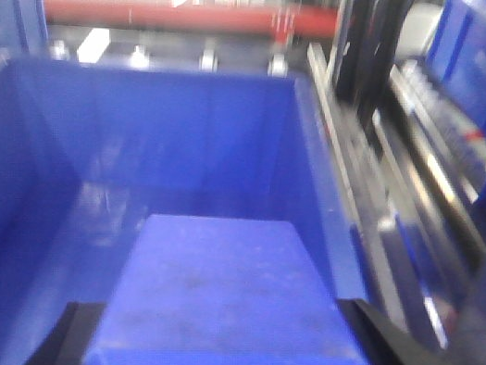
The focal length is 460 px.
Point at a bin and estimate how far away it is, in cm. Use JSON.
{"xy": [49, 157], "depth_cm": 58.5}
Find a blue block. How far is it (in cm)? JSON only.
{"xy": [224, 345], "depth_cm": 7.4}
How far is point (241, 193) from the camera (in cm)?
59.9
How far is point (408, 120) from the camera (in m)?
0.754
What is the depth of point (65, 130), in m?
0.564
